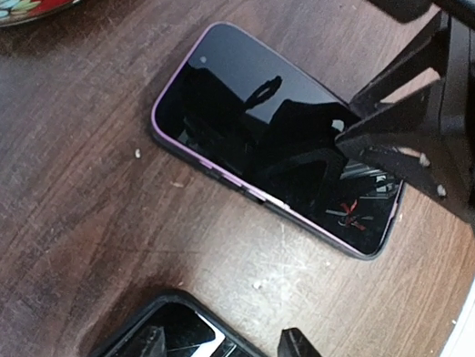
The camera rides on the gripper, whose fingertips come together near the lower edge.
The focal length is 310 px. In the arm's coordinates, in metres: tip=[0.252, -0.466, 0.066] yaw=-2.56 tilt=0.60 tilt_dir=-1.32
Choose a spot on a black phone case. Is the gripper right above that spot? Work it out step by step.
Black phone case: pixel (171, 297)
Going straight down, the gripper lands at: (204, 313)
Error right in the image ~ -0.015 m
Error up in the image ~ 0.009 m
Image right, in the arm's axes = (cos(yaw), sin(yaw)) = (cos(-2.56), sin(-2.56)) = (-0.836, -0.549)
Image up, in the arm's axes = (-sin(yaw), cos(yaw)) = (0.549, -0.836)
Move = error right * image right + error up * image up = -0.015 * (-0.836, -0.549) + 0.009 * (0.549, -0.836) = (0.017, 0.001) m
Target = tip + move = (0.252, -0.466) + (0.017, 0.001) = (0.269, -0.465) m
Distance to move = sqrt(0.017**2 + 0.001**2) = 0.017 m
Lined up (within 0.02 m)? 0.017 < 0.02, so yes
